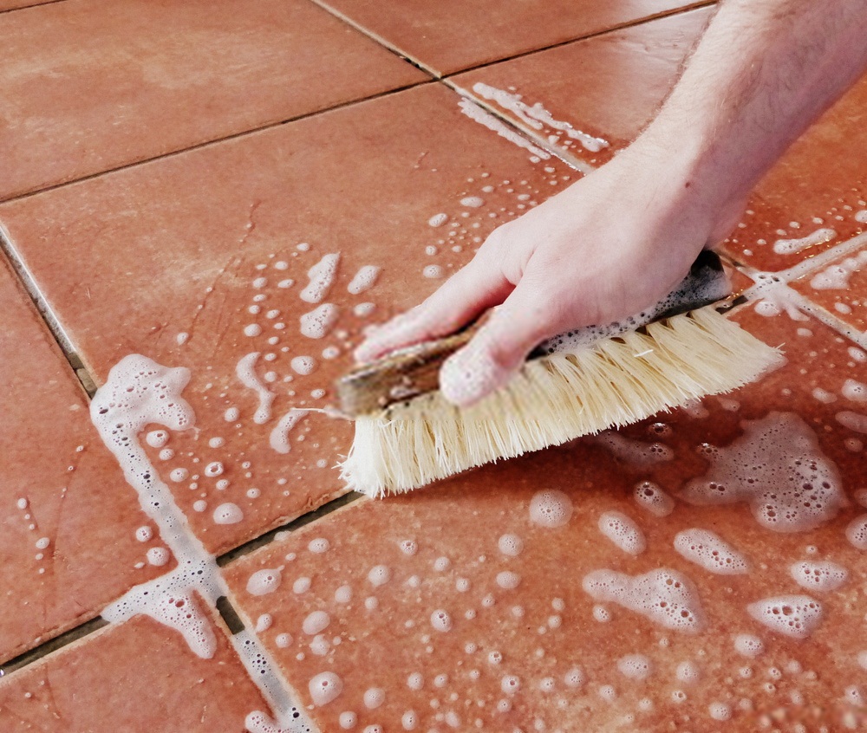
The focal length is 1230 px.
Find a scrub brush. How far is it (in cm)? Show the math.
Position in the image: (548, 389)
Edge pixels: (340, 465), (749, 334)
Apparent span = sqrt((749 - 340)^2 + (465 - 334)^2) = 429 px
Physical span ≈ 19.6 cm
Depth = focal length * physical span / apparent span = 1230 * 19.6 / 429 = 56.2 cm
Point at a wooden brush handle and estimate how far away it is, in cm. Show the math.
Position in the image: (433, 353)
Edge pixels: (339, 395), (724, 274)
Apparent span = sqrt((724 - 339)^2 + (395 - 274)^2) = 404 px
Physical span ≈ 17.4 cm
Depth = focal length * physical span / apparent span = 1230 * 17.4 / 404 = 53.0 cm
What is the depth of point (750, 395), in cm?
59.4
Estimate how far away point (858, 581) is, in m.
0.522
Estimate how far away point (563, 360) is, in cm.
56.2
